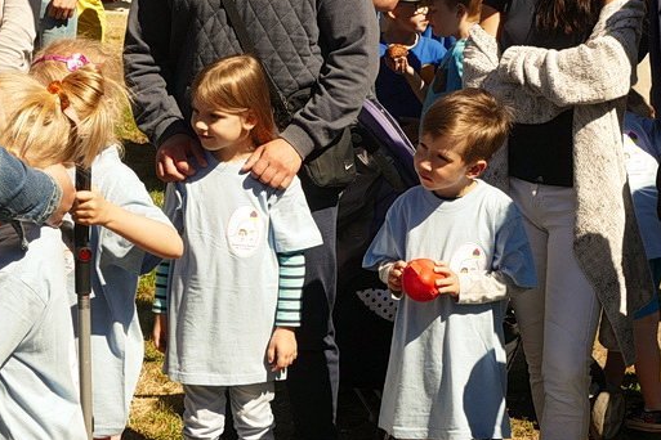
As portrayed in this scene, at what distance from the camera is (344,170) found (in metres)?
4.72

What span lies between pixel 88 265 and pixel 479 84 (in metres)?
1.54

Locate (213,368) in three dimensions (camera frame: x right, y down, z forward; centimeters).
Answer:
(-35, 45, 439)

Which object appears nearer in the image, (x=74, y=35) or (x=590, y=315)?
(x=590, y=315)

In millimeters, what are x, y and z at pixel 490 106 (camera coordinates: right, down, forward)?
(492, -351, 4373)

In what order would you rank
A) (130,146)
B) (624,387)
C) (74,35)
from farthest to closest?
(130,146), (74,35), (624,387)

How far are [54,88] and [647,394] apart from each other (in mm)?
2848

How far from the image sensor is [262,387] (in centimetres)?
449

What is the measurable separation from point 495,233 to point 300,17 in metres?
0.92

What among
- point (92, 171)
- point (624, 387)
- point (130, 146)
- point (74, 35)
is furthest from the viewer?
point (130, 146)

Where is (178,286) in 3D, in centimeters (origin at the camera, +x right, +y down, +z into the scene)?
(-46, 20, 444)

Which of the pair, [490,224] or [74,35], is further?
[74,35]

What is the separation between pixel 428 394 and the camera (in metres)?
4.39

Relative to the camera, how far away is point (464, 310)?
4.37 m

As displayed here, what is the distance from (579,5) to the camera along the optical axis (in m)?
4.51

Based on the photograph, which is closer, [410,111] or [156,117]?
[156,117]

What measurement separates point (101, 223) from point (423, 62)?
9.47 ft

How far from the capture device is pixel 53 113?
339 cm

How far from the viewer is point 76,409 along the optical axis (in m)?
3.42

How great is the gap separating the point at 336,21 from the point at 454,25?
3.63ft

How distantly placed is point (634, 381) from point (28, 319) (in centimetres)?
341

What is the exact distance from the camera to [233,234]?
14.3 ft

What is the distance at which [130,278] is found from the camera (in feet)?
13.6
